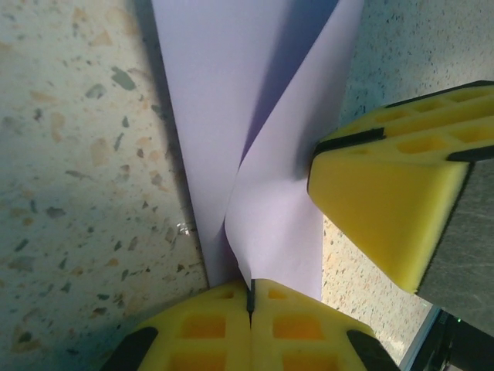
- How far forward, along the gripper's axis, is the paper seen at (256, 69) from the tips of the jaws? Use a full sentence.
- The approach-axis offset between the TCP and the paper seen at (256, 69) is 0.7in.
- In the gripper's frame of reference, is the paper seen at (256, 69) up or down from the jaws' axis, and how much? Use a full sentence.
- The up/down move of the end effector in its own frame that lines it up with the paper seen at (256, 69) is 2.5in up.
